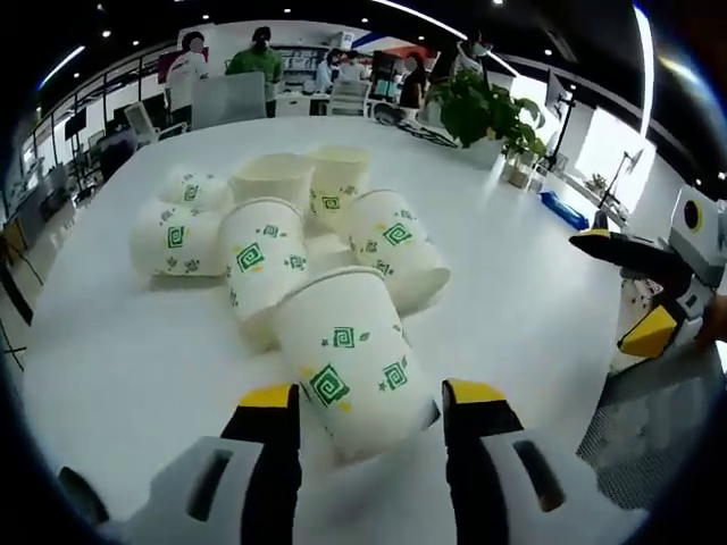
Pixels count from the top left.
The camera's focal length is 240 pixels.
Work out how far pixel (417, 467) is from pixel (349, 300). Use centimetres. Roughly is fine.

approximately 11 cm

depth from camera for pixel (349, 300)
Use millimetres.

approximately 108 mm

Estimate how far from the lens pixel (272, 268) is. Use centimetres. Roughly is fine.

approximately 13 cm

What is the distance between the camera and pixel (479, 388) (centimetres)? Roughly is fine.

approximately 9 cm

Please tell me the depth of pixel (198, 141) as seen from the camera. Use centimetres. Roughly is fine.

approximately 51 cm

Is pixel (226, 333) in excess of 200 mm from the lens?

no

